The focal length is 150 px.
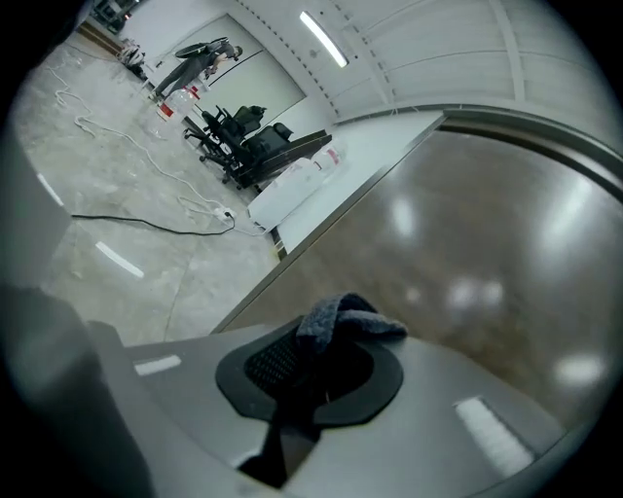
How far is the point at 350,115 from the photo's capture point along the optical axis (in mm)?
2404

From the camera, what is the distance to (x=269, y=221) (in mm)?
1395

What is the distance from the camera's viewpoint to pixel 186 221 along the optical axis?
527mm

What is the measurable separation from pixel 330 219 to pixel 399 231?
0.275 feet

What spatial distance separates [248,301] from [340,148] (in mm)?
1581

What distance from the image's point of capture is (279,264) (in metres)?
0.182

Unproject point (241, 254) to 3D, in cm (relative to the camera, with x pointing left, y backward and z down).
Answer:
(41.2, -76.4, 5.5)

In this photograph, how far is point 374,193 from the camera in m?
0.156

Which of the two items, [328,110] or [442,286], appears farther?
[328,110]

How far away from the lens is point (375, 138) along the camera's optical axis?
1.446 meters

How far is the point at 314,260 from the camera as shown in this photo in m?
0.152

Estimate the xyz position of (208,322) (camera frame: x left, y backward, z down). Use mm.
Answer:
(301, -328, 220)

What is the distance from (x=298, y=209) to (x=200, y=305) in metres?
1.243

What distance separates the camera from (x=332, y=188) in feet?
4.307

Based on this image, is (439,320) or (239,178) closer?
(439,320)

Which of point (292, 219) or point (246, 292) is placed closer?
point (246, 292)

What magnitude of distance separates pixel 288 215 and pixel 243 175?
45.34 inches

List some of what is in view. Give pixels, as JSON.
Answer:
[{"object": "cloth", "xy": [344, 318]}, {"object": "glossy door", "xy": [487, 243]}]
